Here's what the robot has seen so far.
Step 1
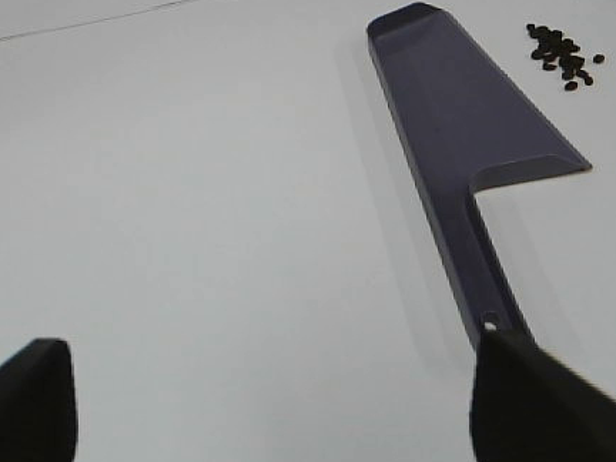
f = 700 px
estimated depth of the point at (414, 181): 50.7 centimeters
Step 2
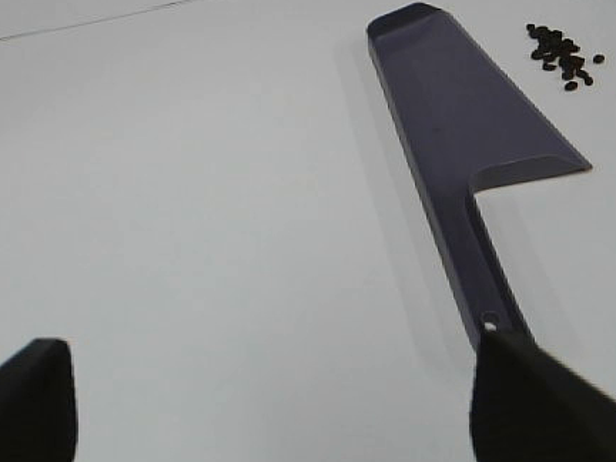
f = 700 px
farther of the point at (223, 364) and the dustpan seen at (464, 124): The dustpan seen at (464, 124)
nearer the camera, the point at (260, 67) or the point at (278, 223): The point at (278, 223)
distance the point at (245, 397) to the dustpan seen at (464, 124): 26.4 centimeters
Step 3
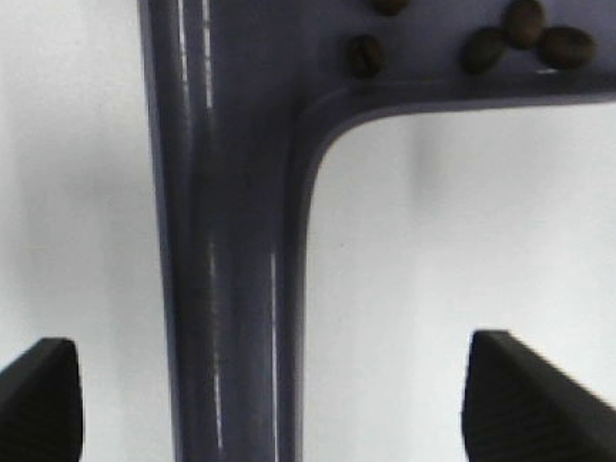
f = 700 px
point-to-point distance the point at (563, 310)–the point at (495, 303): 2.0 centimeters
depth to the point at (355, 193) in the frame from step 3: 17.8 centimeters
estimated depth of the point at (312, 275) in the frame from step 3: 18.4 centimeters
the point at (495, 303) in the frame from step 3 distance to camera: 19.6 centimeters
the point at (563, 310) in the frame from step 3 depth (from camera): 20.1 centimeters
